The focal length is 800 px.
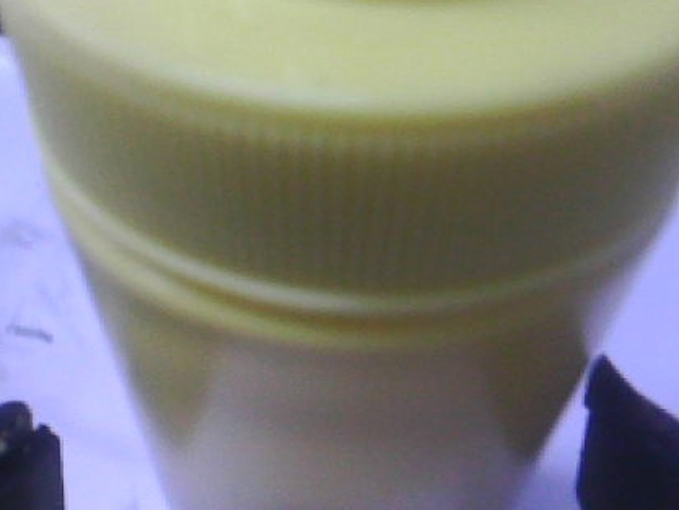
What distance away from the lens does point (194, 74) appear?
0.084m

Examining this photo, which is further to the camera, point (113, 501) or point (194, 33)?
point (113, 501)

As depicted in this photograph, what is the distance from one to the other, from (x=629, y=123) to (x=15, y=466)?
0.085 metres

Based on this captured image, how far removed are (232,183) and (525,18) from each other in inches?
1.59

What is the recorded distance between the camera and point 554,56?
0.299 feet

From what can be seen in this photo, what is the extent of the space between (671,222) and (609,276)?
0.564 feet

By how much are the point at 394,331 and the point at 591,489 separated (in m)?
0.042

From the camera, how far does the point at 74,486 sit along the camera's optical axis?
0.672 ft

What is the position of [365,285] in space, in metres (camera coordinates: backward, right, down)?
(-0.092, 0.003, 0.004)

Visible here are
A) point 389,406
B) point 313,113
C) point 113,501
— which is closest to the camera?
point 313,113

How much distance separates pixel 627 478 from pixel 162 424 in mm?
68

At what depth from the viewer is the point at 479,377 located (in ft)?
0.346

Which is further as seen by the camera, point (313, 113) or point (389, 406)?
point (389, 406)

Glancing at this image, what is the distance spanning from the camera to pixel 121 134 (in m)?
0.089

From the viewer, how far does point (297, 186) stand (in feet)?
0.275

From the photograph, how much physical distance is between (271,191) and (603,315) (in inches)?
2.28

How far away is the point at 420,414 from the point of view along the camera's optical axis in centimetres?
10.6

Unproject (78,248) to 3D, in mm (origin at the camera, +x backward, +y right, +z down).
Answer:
(-115, -38, -1)

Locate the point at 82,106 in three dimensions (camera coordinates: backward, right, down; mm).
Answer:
(-90, -30, -17)

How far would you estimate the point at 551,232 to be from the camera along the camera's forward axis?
0.318 ft

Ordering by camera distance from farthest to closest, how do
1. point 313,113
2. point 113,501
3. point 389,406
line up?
point 113,501
point 389,406
point 313,113

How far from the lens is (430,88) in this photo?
0.279 feet

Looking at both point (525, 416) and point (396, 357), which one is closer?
point (396, 357)
